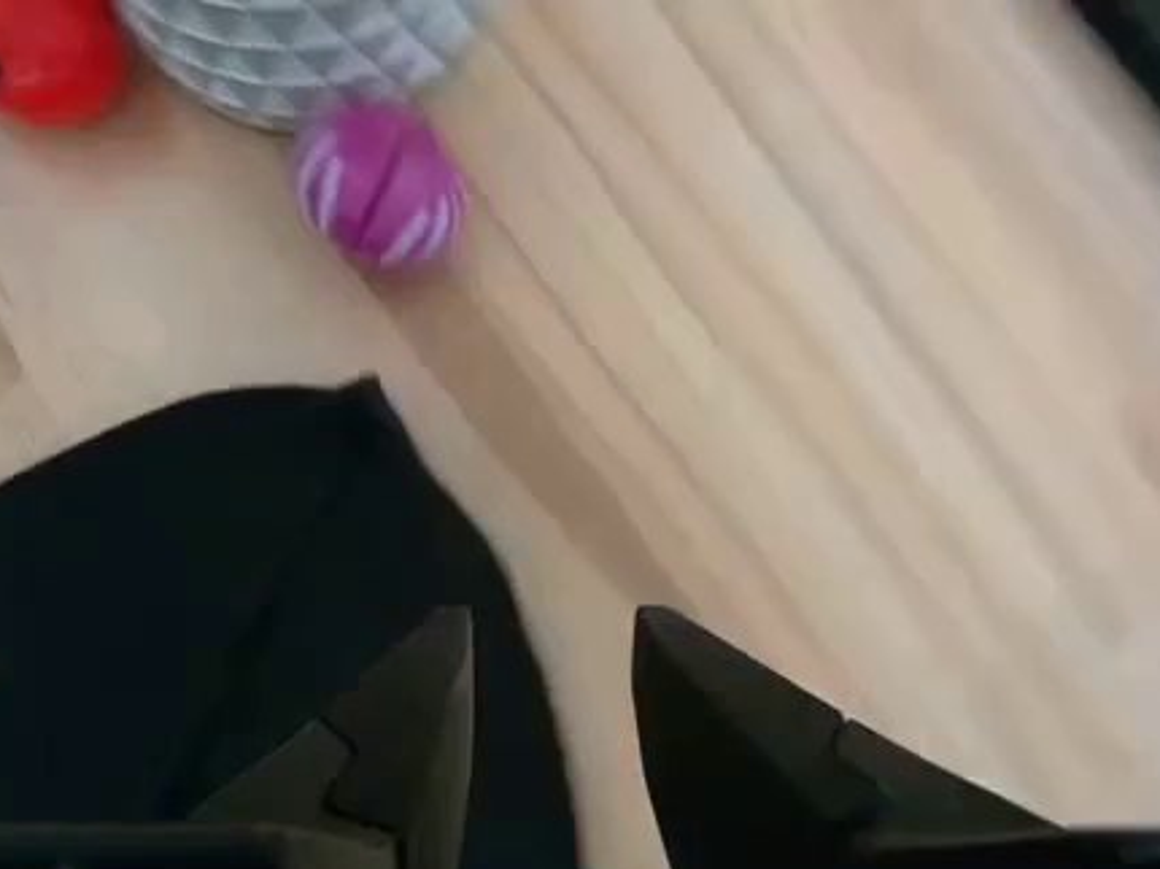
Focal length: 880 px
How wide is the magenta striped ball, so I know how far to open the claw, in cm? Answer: 4.9
